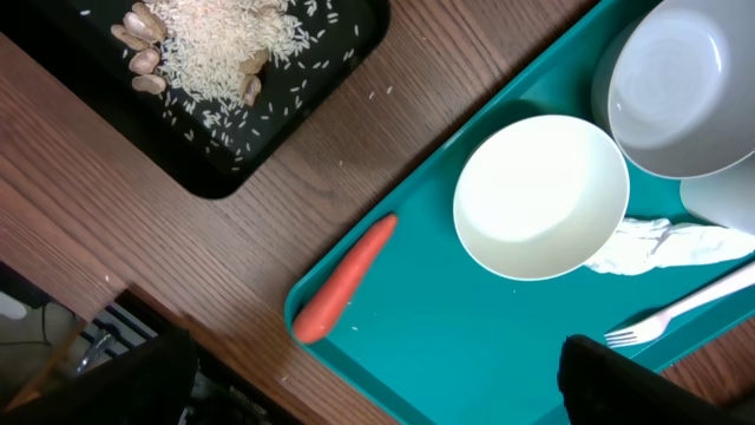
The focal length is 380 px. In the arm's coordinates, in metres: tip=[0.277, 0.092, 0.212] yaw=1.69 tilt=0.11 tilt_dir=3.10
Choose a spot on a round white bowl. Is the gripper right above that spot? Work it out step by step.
Round white bowl: at (675, 105)
Spot straight below the gripper: (373, 160)
Error right in the picture ≈ 0.222 m
Error up in the picture ≈ 0.046 m
Picture right, in the arm's axes = (cos(yaw), sin(yaw)) = (cos(1.69), sin(1.69)) = (-0.119, 0.993)
Picture up, in the arm's axes = (-sin(yaw), cos(yaw)) = (-0.993, -0.119)
Move = error right * picture right + error up * picture up = 0.222 * (-0.119, 0.993) + 0.046 * (-0.993, -0.119) = (-0.072, 0.215) m
New position = tip + move = (0.277, 0.092) + (-0.072, 0.215) = (0.205, 0.307) m
Length of the move = sqrt((-0.072)^2 + 0.215^2) = 0.227 m
Lined up (within 0.02 m)? 0.227 >= 0.02, so no
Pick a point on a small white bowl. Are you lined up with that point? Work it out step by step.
Small white bowl: at (540, 196)
Spot straight below the gripper: (373, 160)
Error right in the picture ≈ 0.131 m
Error up in the picture ≈ -0.025 m
Picture right, in the arm's axes = (cos(yaw), sin(yaw)) = (cos(1.69), sin(1.69)) = (-0.119, 0.993)
Picture up, in the arm's axes = (-sin(yaw), cos(yaw)) = (-0.993, -0.119)
Move = error right * picture right + error up * picture up = 0.131 * (-0.119, 0.993) + (-0.025) * (-0.993, -0.119) = (0.009, 0.133) m
New position = tip + move = (0.277, 0.092) + (0.009, 0.133) = (0.286, 0.225) m
Length of the move = sqrt(0.009^2 + 0.133^2) = 0.133 m
Lined up (within 0.02 m)? 0.133 >= 0.02, so no
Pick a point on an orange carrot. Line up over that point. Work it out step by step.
Orange carrot: at (319, 316)
Spot straight below the gripper: (373, 160)
Error right in the picture ≈ -0.045 m
Error up in the picture ≈ -0.124 m
Picture right, in the arm's axes = (cos(yaw), sin(yaw)) = (cos(1.69), sin(1.69)) = (-0.119, 0.993)
Picture up, in the arm's axes = (-sin(yaw), cos(yaw)) = (-0.993, -0.119)
Move = error right * picture right + error up * picture up = -0.045 * (-0.119, 0.993) + (-0.124) * (-0.993, -0.119) = (0.128, -0.030) m
New position = tip + move = (0.277, 0.092) + (0.128, -0.030) = (0.405, 0.062) m
Length of the move = sqrt(0.128^2 + (-0.030)^2) = 0.131 m
Already lined up (within 0.02 m)? 0.131 >= 0.02, so no
